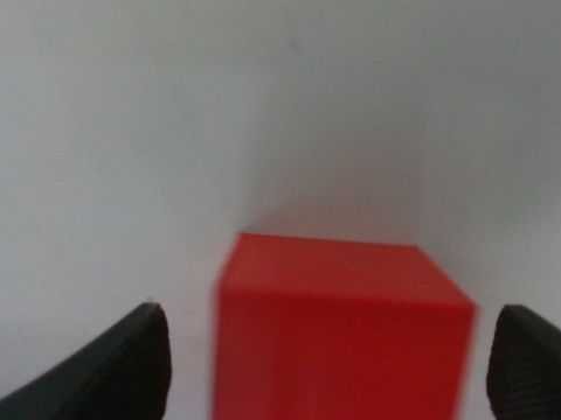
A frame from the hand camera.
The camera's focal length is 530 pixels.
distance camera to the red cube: 115 mm
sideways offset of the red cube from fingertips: Right 3 mm
